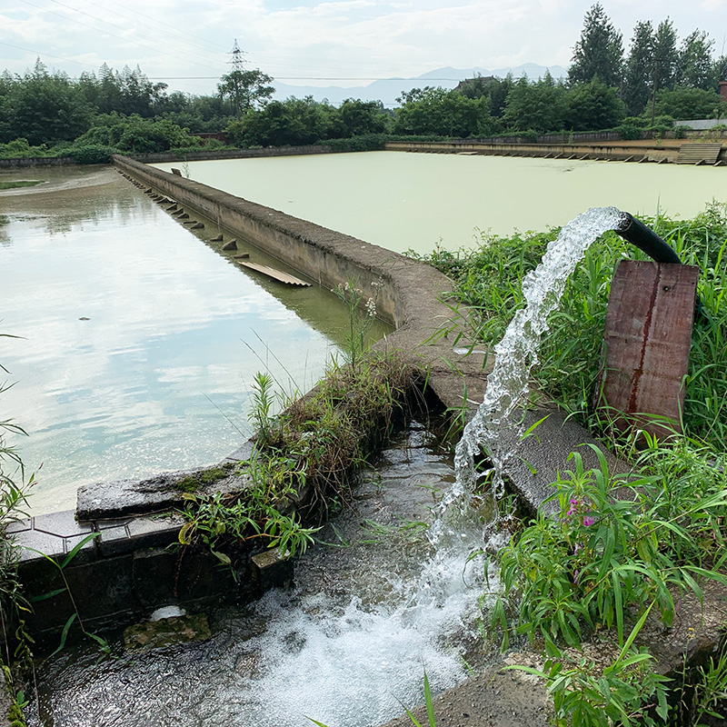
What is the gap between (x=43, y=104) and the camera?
1271 inches

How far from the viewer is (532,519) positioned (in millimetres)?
1854

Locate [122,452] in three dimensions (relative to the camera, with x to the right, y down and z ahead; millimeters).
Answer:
(-1067, 392, 2754)

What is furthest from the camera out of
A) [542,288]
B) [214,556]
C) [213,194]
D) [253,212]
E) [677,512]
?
[213,194]

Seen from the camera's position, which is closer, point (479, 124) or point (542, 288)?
point (542, 288)

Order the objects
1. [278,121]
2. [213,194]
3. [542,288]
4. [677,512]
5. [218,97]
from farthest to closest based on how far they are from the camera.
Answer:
[218,97]
[278,121]
[213,194]
[542,288]
[677,512]

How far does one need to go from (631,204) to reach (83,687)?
24.6ft

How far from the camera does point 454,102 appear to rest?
102 ft

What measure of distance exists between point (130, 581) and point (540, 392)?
160 centimetres

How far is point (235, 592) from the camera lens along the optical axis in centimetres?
188

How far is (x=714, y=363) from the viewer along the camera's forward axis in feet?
7.12

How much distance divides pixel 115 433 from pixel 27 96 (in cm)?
3596

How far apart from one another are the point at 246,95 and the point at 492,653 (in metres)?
47.8

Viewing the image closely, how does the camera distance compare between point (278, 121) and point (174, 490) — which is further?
point (278, 121)

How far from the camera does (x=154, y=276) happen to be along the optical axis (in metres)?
6.05

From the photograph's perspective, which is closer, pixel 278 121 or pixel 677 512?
pixel 677 512

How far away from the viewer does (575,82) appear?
44875 millimetres

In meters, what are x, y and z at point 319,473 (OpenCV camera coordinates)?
(-0.15, 0.38, 2.14)

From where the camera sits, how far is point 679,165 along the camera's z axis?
43.9 ft

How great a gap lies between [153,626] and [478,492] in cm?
113

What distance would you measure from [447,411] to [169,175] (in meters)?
12.1

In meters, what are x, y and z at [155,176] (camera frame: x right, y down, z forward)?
(-4.74, -4.27, 14.22)

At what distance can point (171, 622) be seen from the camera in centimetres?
179
